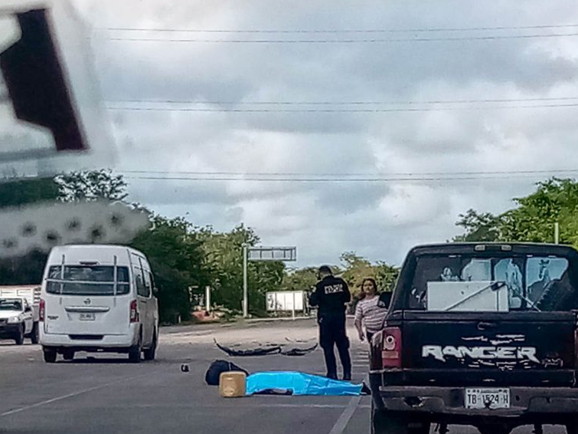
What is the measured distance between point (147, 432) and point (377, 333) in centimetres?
405

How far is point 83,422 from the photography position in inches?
644

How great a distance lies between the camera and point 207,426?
51.5ft

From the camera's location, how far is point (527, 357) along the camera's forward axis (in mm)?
11549

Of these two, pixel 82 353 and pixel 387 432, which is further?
pixel 82 353

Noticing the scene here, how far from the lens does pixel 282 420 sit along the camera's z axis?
16.4 m

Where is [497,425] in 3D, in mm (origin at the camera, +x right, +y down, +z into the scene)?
(1750, 1754, 12348)

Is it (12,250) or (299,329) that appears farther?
(299,329)

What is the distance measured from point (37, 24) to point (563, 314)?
1761 cm

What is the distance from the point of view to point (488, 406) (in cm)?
1155

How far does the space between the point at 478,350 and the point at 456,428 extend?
13.9 feet

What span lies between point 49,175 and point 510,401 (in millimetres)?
32731

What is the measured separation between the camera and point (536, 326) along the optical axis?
454 inches

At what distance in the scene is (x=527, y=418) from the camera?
37.9 feet

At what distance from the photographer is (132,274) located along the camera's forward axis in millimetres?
32040

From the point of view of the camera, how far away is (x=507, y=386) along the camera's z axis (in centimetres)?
1154

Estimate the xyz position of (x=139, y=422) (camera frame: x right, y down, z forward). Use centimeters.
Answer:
(-167, 230, 1637)

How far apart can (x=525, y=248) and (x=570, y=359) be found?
3.98 feet

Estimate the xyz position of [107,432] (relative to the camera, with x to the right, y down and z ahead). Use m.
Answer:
(-1.89, 2.24, 15.19)

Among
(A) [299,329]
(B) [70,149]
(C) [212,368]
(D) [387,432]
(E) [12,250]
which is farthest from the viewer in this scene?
(A) [299,329]

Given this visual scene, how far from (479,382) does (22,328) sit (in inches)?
1511

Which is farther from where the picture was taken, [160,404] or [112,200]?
[112,200]

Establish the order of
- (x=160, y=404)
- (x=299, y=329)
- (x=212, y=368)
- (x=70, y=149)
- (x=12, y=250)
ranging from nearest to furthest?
1. (x=160, y=404)
2. (x=212, y=368)
3. (x=70, y=149)
4. (x=12, y=250)
5. (x=299, y=329)
